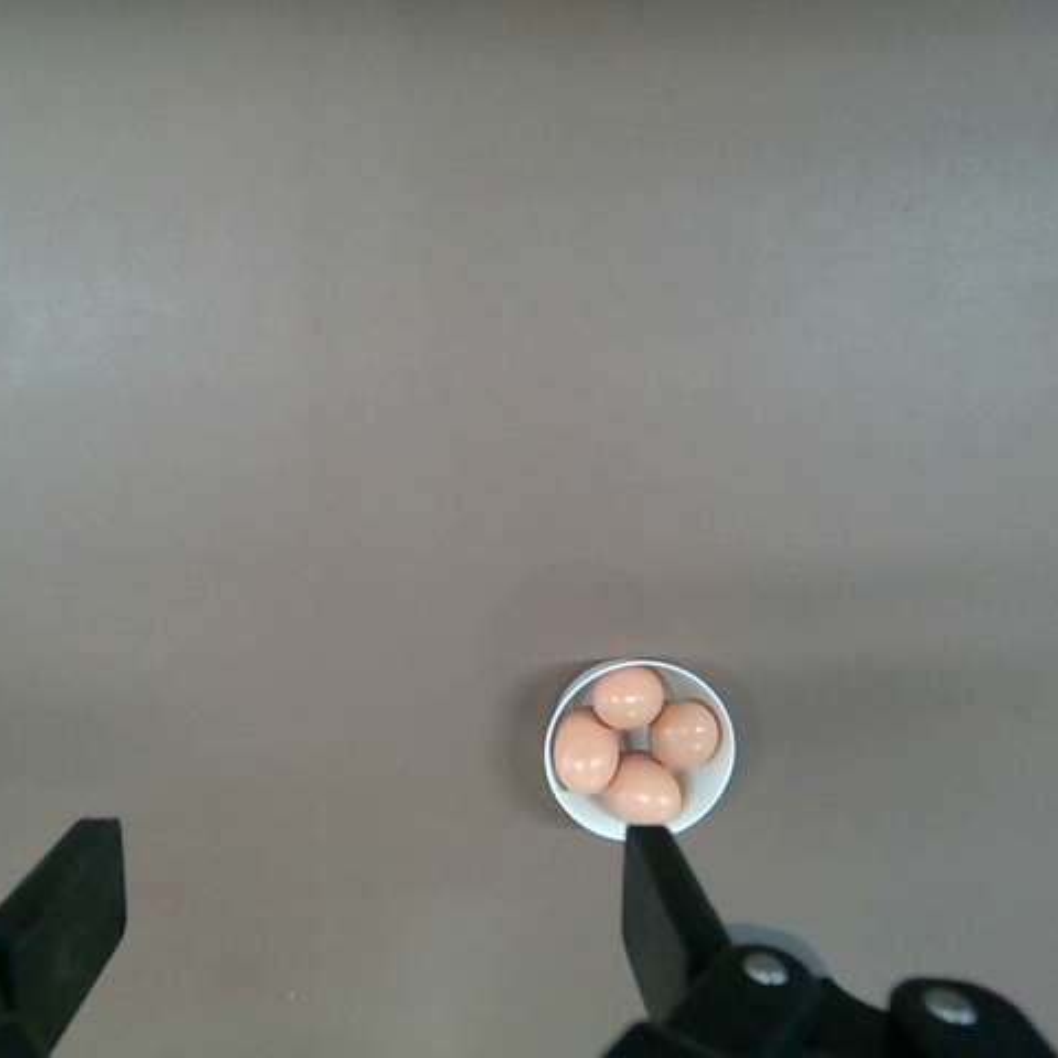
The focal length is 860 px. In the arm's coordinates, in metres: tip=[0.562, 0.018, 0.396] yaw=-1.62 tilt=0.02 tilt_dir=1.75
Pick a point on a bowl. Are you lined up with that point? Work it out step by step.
Bowl: at (710, 803)
Spot straight below the gripper: (425, 551)
Gap right in the image ≈ 0.178 m
Gap up in the image ≈ -0.154 m
Image right, in the arm's axes = (cos(yaw), sin(yaw)) = (cos(-1.62), sin(-1.62)) = (-0.049, -0.999)
Image up, in the arm's axes = (-sin(yaw), cos(yaw)) = (0.999, -0.049)
Move = gap right × image right + gap up × image up = 0.178 × (-0.049, -0.999) + (-0.154) × (0.999, -0.049) = (-0.163, -0.170) m
New position = tip + move = (0.562, 0.018) + (-0.163, -0.170) = (0.399, -0.152) m
Distance to move = √((-0.163)² + (-0.170)²) = 0.236 m
Lined up (within 0.02 m)? 0.236 ≥ 0.02, so no
